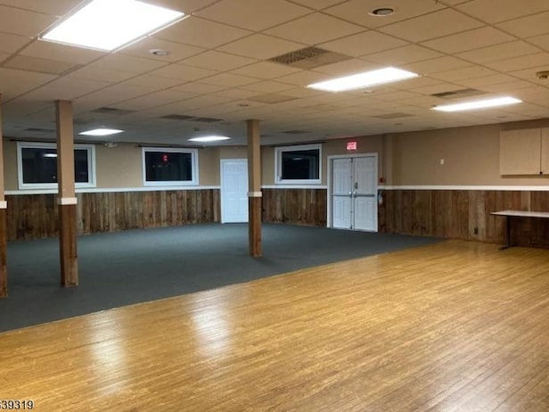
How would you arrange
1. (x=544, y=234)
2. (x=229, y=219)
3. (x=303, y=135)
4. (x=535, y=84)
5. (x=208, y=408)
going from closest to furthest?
(x=208, y=408), (x=535, y=84), (x=544, y=234), (x=303, y=135), (x=229, y=219)

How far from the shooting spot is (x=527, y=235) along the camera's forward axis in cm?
888

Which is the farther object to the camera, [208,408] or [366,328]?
[366,328]

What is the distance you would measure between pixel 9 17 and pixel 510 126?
28.8 ft

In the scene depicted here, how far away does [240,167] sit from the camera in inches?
552

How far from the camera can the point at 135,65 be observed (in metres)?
4.33

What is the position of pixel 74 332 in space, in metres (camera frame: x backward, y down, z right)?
(-4.02, 1.12, -1.78)

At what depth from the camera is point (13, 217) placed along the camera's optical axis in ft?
34.5

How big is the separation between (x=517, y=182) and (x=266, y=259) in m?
5.31

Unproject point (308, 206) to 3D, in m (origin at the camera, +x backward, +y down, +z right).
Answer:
(-13.02, 0.01, 0.98)

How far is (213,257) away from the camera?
25.6ft

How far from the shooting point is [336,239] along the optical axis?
394 inches

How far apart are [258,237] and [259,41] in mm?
4688

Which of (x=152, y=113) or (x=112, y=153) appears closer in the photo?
(x=152, y=113)

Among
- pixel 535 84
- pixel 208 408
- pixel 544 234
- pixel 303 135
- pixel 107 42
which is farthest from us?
pixel 303 135

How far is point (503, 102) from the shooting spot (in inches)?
266

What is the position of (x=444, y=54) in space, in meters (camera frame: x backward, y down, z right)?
(-4.12, -1.37, 1.54)

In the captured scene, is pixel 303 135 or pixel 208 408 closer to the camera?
pixel 208 408

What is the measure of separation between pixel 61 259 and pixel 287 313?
3.24 meters

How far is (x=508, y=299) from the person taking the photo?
16.3 feet

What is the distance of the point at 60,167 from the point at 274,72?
3171mm

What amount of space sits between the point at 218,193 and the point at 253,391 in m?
11.5

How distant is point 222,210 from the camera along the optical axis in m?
14.1
